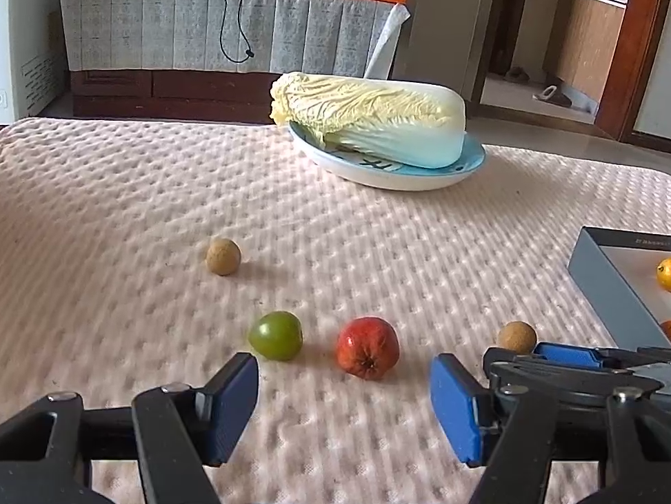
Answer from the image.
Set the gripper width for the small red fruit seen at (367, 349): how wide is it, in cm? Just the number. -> 3.3
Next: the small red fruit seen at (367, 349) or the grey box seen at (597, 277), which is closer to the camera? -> small red fruit
